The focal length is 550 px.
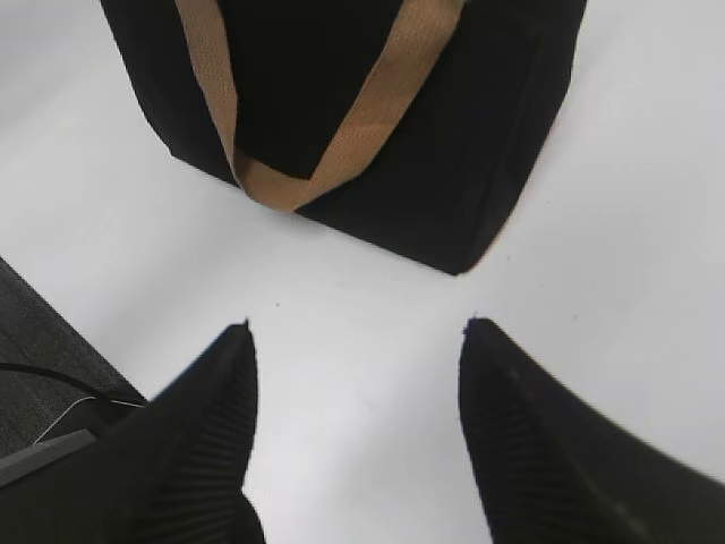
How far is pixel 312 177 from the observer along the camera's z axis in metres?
0.31

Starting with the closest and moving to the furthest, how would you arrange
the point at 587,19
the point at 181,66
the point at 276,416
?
1. the point at 181,66
2. the point at 276,416
3. the point at 587,19

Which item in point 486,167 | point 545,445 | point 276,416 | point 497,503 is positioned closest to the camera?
point 545,445

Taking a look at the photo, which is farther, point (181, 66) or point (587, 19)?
point (587, 19)

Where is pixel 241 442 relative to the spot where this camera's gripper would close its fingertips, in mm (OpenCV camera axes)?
(-23, 11, -14)

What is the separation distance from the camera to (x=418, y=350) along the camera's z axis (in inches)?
14.09

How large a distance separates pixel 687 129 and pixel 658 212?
67 mm

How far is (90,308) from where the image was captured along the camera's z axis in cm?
38.4

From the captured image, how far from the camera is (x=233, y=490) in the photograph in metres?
0.10

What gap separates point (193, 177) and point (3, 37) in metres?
0.22

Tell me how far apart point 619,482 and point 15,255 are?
1.440ft

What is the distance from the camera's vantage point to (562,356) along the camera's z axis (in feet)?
1.15

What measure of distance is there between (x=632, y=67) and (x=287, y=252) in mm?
284

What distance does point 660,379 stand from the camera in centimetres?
34.1

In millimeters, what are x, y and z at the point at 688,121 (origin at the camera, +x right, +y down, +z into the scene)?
(226, -91, 392)

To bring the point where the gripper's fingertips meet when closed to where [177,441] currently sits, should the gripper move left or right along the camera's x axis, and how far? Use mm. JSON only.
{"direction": "left", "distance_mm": 24}

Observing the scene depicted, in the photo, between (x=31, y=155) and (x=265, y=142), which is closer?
(x=265, y=142)

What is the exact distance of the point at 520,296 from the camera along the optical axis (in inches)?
14.33

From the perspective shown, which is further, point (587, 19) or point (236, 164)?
point (587, 19)

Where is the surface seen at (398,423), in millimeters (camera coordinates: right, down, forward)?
(21, 106, 345)

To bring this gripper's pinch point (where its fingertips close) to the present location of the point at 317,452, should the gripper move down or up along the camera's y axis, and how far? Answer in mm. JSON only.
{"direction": "down", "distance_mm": 98}

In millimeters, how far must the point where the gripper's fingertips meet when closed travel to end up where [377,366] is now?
241

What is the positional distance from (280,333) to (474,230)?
5.92 inches

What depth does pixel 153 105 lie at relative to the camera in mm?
359

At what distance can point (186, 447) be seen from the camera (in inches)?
2.99

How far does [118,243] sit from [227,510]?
0.34 m

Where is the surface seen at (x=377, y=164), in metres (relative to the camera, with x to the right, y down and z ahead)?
(0.007, -0.047, 0.300)
